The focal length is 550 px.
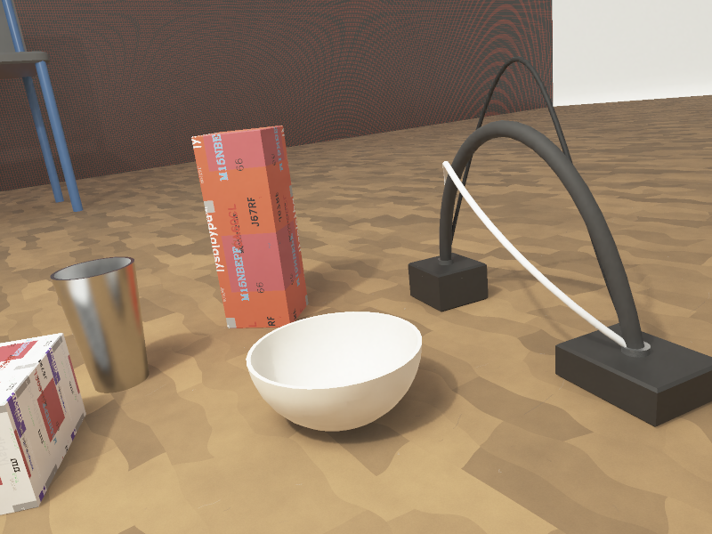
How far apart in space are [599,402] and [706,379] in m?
0.07

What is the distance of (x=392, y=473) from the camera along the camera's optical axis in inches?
13.32

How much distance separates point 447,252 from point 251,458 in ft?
1.03

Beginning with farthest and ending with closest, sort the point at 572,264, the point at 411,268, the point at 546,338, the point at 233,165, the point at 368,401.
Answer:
the point at 572,264 → the point at 411,268 → the point at 233,165 → the point at 546,338 → the point at 368,401

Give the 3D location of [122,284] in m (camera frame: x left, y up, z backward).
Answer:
(0.198, -0.015, -0.464)

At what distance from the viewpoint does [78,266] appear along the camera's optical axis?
0.50 m

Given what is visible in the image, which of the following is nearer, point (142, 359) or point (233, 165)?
point (142, 359)

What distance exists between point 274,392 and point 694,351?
29.2 cm

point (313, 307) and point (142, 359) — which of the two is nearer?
point (142, 359)

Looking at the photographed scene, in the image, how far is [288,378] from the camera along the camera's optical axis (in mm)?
434

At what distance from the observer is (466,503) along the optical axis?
306 mm

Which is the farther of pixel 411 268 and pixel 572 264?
pixel 572 264

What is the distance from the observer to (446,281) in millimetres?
571

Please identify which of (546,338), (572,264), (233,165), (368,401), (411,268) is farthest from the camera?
(572,264)

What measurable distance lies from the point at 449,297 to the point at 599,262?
8.04 inches

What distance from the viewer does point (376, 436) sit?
1.236 ft

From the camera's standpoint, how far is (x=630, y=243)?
739 mm

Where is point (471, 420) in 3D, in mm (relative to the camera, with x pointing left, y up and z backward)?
(-81, -107, -383)

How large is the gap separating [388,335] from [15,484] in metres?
0.27

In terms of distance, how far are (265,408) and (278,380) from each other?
0.03 m

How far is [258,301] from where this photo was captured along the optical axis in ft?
1.91

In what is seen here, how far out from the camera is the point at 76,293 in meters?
0.45

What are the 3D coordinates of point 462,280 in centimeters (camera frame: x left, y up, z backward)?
(-11.3, -1.5, -58.0)
